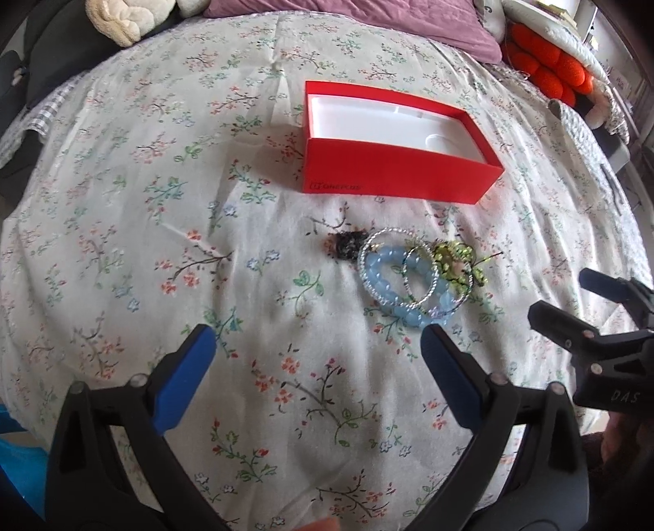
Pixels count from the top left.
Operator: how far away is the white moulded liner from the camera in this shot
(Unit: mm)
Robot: about 197 mm
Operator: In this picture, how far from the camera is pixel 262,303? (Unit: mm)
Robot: about 159 mm
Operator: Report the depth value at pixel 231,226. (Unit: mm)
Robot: about 176 mm
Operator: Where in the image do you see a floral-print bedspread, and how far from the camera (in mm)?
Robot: 163,204, 179 mm
